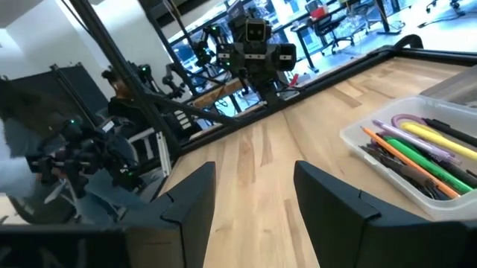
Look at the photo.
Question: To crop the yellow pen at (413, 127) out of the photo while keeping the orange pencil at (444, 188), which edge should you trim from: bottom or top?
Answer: top

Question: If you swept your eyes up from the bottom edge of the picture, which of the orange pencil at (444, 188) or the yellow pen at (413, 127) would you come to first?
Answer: the orange pencil

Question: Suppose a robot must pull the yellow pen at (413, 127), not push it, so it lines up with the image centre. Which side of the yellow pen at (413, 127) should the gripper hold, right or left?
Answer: left

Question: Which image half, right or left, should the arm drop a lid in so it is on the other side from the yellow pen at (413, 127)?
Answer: left

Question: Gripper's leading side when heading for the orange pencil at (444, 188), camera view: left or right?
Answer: right

